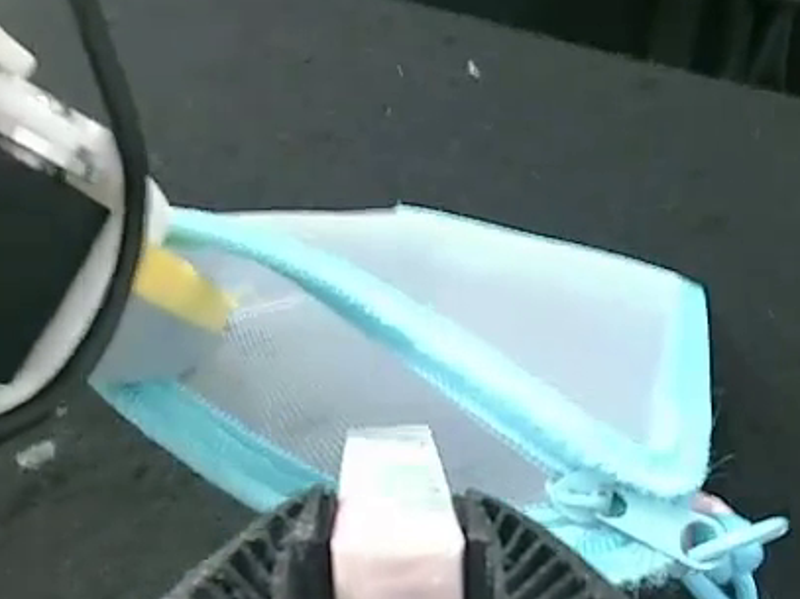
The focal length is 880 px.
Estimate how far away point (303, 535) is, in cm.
12.0
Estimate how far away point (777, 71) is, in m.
0.933
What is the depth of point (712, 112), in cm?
42.0
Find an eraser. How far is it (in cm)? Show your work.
Pixel: (398, 527)
Edges: (331, 544), (464, 544)
Span in the image = 464 − 331 = 133 px
Real span ≈ 1.8 cm
Distance = focal length × real span / span in the image = 880 × 1.8 / 133 = 11.9 cm
